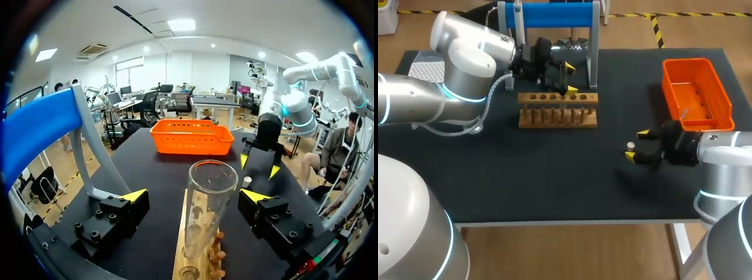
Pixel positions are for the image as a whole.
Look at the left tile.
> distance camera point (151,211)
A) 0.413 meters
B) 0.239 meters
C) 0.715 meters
B) 0.239 meters
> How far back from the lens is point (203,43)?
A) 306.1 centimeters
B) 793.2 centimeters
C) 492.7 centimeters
A) 306.1 centimeters
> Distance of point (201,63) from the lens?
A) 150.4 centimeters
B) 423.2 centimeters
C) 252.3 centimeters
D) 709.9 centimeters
B) 423.2 centimeters
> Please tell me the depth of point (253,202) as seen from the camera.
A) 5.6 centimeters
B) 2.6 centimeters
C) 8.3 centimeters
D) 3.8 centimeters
C) 8.3 centimeters
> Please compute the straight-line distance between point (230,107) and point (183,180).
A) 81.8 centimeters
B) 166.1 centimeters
B) 166.1 centimeters
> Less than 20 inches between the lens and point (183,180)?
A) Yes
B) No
A) Yes
